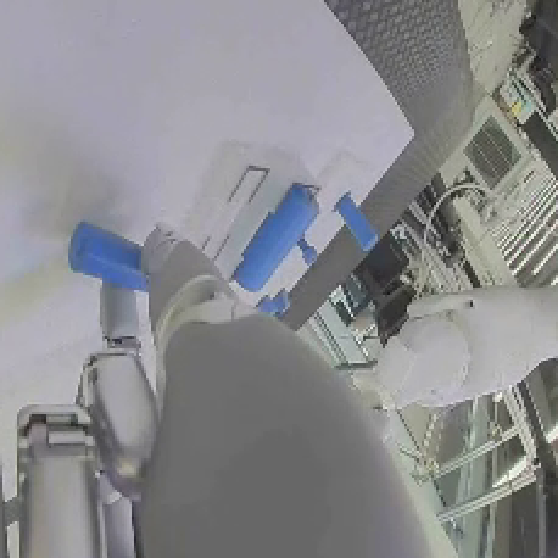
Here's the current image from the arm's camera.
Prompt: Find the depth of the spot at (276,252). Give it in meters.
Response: 0.207 meters

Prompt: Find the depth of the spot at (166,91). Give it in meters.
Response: 0.106 meters

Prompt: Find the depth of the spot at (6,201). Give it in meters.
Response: 0.079 meters

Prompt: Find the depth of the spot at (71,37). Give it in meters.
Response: 0.069 meters

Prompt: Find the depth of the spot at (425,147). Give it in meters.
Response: 0.451 meters

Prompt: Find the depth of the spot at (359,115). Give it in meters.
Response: 0.230 meters

